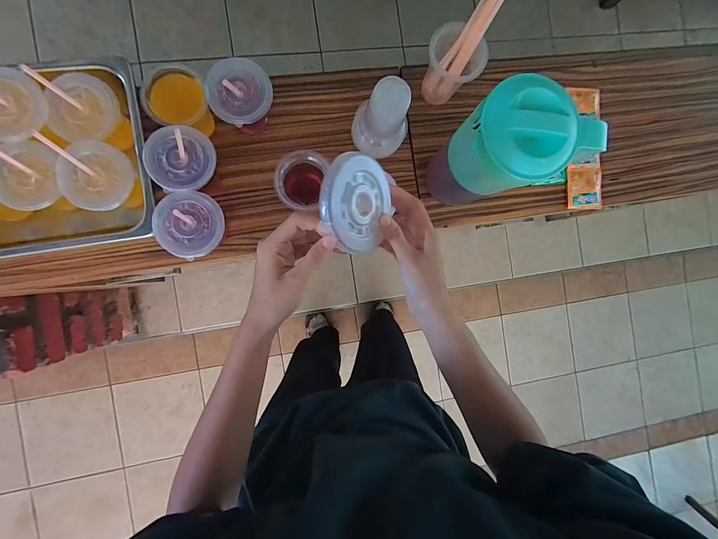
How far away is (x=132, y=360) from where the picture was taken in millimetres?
1157

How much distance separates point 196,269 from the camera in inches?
44.19

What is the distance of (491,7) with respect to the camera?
0.468 m

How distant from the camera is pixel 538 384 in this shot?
4.574 ft

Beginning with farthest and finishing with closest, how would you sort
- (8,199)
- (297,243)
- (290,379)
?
(290,379), (8,199), (297,243)

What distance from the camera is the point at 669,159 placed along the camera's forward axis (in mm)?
653

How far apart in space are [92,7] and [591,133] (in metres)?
1.491

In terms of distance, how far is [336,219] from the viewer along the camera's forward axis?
0.957 ft

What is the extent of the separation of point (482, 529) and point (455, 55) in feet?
1.963

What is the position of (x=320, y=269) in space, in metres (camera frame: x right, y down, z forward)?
(-0.130, 0.001, 1.146)

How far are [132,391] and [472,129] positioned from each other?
1324mm

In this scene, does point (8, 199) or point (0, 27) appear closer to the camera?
point (8, 199)

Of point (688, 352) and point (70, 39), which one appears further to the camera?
point (688, 352)

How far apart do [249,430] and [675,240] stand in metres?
1.737

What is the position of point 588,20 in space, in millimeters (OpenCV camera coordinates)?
(899, -974, 1314)

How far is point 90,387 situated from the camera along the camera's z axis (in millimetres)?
1139

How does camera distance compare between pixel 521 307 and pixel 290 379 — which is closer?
pixel 290 379

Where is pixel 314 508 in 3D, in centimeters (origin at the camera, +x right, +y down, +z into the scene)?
(-3.0, 16.2, 22.7)

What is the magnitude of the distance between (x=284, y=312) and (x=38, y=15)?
1472 millimetres

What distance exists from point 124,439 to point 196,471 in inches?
44.87

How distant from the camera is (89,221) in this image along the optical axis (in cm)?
59.6

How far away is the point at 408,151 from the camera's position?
60.7 cm

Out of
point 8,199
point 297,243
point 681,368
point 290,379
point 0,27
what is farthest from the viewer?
point 681,368
